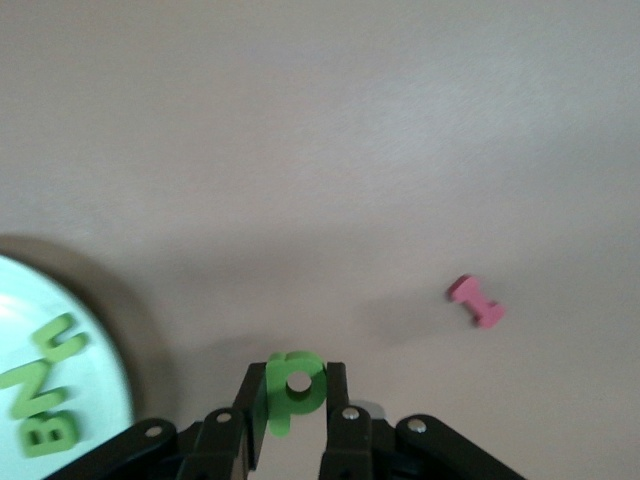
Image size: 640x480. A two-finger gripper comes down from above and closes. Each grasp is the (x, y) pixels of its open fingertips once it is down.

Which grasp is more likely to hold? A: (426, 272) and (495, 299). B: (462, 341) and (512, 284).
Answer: B

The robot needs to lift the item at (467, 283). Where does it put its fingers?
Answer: [[445, 274], [503, 327]]

